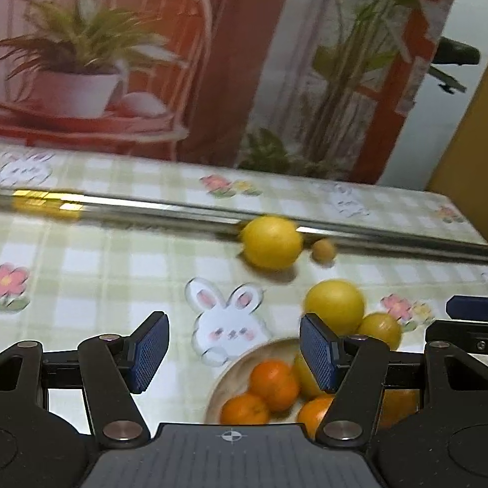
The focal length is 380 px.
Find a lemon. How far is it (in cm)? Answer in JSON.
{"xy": [270, 240], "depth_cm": 36.2}
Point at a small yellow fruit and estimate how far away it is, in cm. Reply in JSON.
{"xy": [379, 326], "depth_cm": 31.0}
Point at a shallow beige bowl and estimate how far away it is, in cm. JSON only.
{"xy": [232, 382], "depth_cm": 25.8}
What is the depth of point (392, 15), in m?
0.60
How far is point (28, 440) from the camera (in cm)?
5.2
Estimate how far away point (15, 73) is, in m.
0.51
